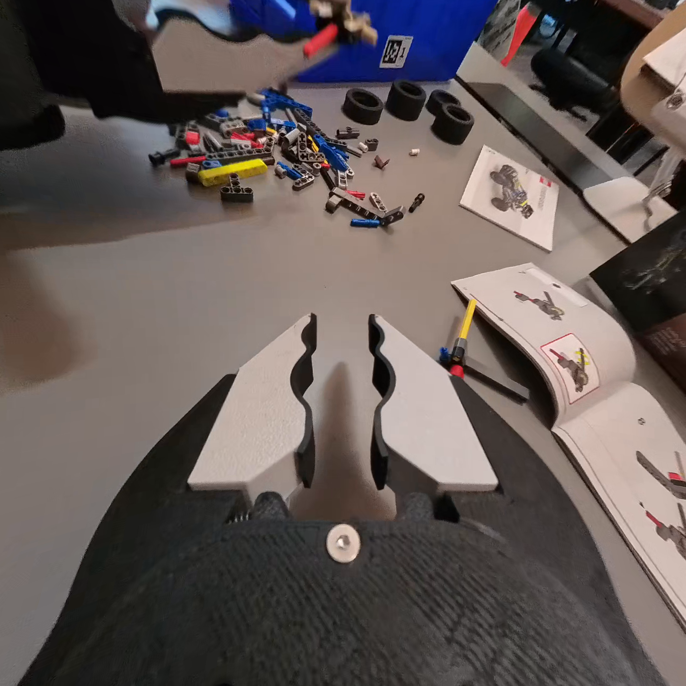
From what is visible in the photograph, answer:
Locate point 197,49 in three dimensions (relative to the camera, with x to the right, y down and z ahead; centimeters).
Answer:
(-6.7, -13.6, 13.3)

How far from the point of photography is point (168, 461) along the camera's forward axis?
0.219ft

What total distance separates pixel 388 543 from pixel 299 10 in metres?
0.406

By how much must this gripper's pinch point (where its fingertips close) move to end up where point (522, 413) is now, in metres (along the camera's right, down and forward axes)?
(0.121, 0.062, 0.042)

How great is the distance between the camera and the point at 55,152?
199 mm

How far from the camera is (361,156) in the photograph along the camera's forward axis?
0.284m

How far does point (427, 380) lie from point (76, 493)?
0.499 feet

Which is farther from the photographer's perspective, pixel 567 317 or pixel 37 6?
pixel 567 317

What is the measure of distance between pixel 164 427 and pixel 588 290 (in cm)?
36.3

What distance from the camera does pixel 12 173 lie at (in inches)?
7.21

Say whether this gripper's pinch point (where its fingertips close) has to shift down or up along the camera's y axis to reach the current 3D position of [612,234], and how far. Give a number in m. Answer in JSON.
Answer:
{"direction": "up", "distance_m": 0.114}

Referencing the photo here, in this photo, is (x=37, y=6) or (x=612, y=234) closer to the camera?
(x=37, y=6)

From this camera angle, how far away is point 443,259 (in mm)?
248

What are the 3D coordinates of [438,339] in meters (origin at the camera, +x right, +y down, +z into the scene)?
(0.069, -0.002, 0.206)

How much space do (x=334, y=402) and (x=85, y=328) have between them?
0.139m

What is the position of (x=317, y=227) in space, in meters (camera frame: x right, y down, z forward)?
(-0.021, -0.091, 0.228)

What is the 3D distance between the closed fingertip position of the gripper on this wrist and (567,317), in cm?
18.8

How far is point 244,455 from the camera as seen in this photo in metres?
0.068

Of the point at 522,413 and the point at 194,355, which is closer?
the point at 194,355

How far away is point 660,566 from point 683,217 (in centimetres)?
24.4

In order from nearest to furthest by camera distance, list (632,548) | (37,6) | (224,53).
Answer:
(37,6)
(224,53)
(632,548)

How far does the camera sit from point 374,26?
1.019 ft

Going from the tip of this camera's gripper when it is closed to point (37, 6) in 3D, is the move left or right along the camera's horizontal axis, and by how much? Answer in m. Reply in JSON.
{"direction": "left", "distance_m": 0.111}

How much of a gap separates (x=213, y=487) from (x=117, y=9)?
0.642 ft

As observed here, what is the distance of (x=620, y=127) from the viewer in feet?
1.917

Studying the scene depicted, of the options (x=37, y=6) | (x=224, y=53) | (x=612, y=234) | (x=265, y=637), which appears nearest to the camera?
(x=265, y=637)

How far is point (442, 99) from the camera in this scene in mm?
369
